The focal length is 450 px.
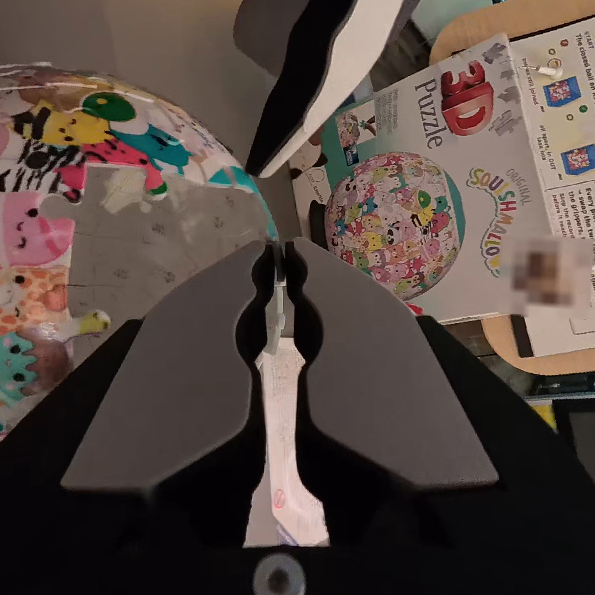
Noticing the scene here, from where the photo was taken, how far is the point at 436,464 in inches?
2.72

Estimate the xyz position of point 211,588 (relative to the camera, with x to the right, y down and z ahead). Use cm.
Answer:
(-1.0, 3.2, 5.1)

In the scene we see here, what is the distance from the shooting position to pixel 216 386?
3.19 inches

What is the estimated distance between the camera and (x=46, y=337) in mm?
92

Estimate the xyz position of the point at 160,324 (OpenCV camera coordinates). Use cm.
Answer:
(-2.9, 0.5, 9.4)

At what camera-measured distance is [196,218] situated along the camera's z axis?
4.40 inches

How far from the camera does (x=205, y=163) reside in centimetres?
11.7

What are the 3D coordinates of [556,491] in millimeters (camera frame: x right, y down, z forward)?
(37, 27, 66)

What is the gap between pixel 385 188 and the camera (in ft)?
1.163

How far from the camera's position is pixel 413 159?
341 mm

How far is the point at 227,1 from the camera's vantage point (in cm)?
36.9

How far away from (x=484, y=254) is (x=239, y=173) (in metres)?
0.238

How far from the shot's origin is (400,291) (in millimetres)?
351
